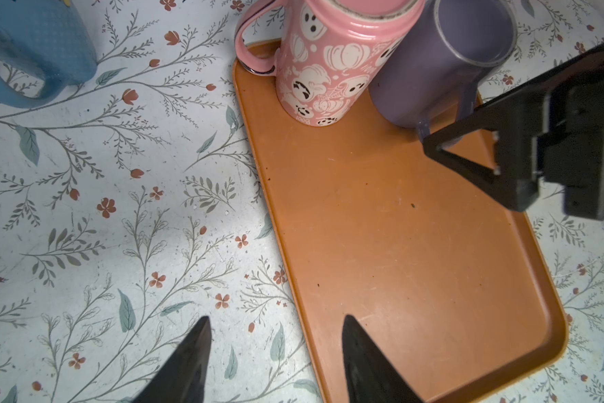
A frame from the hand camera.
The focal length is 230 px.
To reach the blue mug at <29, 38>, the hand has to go left.
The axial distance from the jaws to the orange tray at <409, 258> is 0.12 metres.
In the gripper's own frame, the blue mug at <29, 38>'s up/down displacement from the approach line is 0.11 metres up.
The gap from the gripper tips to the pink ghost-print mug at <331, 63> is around 0.16 metres.
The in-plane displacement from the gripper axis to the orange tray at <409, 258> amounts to 0.14 metres right and 0.07 metres down.
